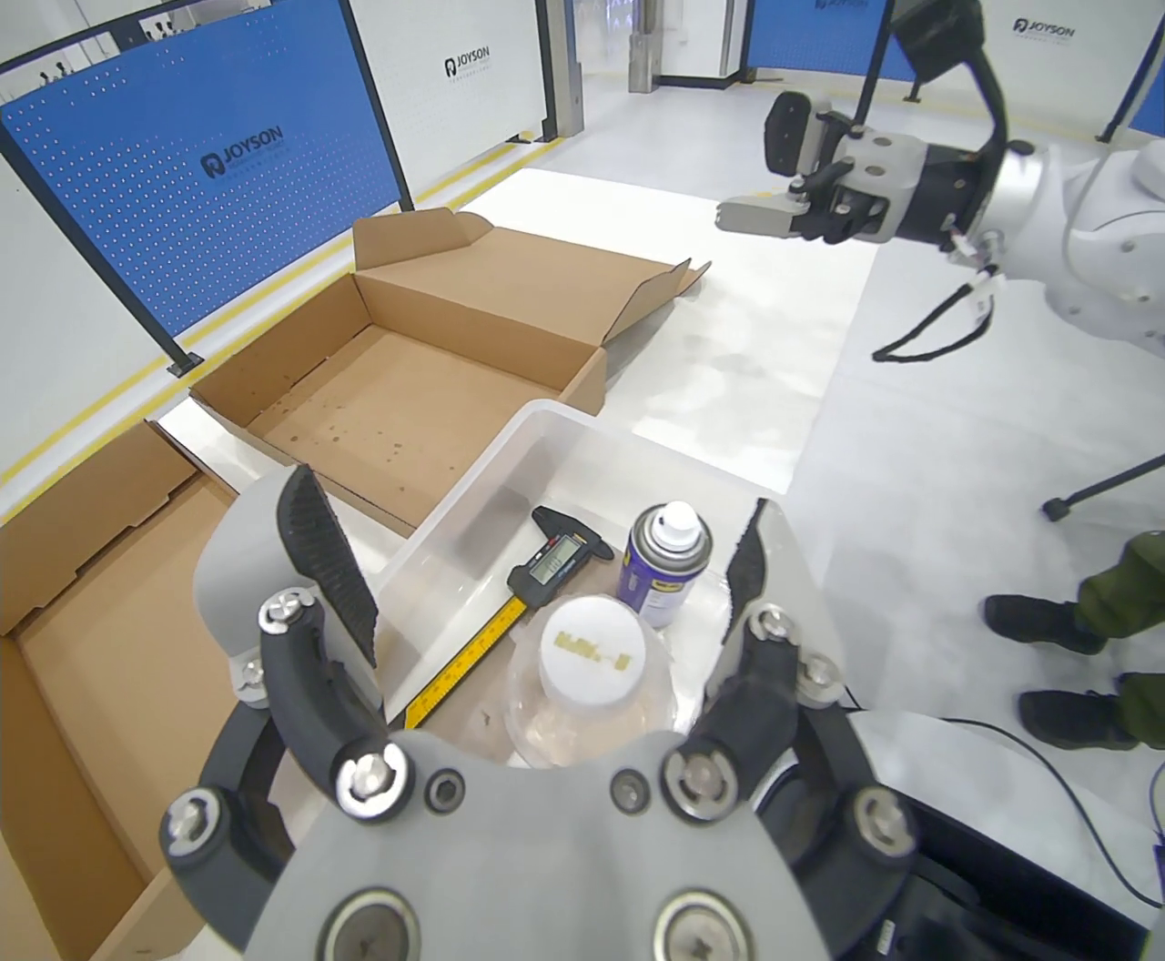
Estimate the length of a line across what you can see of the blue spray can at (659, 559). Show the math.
Actual span ~ 4.0 cm
Opposite edges: (628, 539), (694, 581)
Apparent span = sqrt((694 - 628)**2 + (581 - 539)**2) = 78 px
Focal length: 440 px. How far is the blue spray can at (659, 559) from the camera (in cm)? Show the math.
Depth = focal length * actual span / apparent span = 440 * 4.0 / 78 = 22.6 cm
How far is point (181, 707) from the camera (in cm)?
28.8
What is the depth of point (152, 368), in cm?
182.7
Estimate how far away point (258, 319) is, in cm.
202.5
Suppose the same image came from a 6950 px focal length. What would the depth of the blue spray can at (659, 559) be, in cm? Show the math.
Depth = focal length * actual span / apparent span = 6950 * 4.0 / 78 = 356.4 cm
